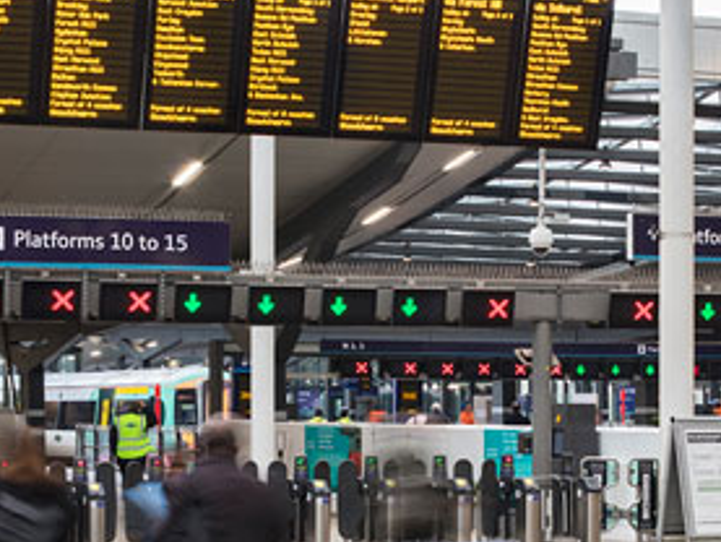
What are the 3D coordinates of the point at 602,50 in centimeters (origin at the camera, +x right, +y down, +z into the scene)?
(213, -194, 1906)

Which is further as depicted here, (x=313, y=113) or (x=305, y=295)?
(x=305, y=295)

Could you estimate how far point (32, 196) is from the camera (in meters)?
34.1

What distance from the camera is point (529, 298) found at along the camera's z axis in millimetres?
21064

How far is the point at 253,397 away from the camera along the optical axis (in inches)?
1025

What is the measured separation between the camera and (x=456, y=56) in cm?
1845

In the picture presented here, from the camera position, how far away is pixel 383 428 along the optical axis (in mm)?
30315

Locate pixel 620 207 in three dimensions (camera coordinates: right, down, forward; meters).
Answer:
(5.32, -1.30, 44.25)

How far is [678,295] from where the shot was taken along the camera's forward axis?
56.7 ft

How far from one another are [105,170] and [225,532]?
83.4 ft

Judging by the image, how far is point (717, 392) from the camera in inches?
2029

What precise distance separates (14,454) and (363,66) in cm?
1083

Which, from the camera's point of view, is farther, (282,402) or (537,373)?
(282,402)

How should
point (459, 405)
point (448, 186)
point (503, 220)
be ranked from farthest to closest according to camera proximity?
1. point (459, 405)
2. point (503, 220)
3. point (448, 186)

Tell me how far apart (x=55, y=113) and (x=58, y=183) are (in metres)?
16.1

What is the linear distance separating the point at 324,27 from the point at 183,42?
1.24m

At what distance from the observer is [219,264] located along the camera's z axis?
21.0 meters

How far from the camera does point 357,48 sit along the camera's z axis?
18.2 m

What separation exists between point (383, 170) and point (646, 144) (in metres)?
5.93

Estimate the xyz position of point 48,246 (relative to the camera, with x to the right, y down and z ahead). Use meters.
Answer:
(-2.88, -0.23, 19.89)

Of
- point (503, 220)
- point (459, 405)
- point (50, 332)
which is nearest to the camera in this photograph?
point (50, 332)

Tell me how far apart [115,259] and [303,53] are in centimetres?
342

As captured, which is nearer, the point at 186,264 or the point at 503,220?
the point at 186,264
